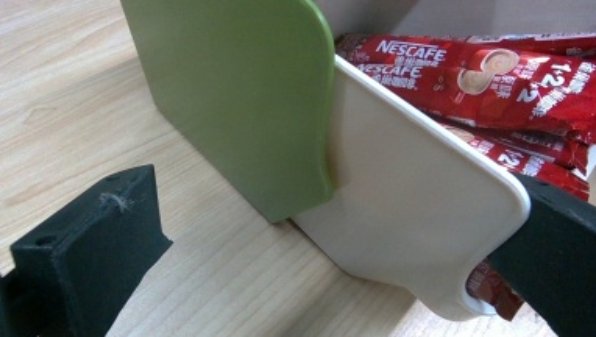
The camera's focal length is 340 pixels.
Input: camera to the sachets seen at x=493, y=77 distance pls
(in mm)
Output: 140 millimetres
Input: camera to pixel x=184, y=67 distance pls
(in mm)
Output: 157 millimetres
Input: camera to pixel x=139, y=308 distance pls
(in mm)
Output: 158 millimetres
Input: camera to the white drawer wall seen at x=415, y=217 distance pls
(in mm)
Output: 96 millimetres
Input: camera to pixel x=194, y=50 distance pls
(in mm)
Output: 140 millimetres
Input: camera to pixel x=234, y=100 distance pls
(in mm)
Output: 138 millimetres
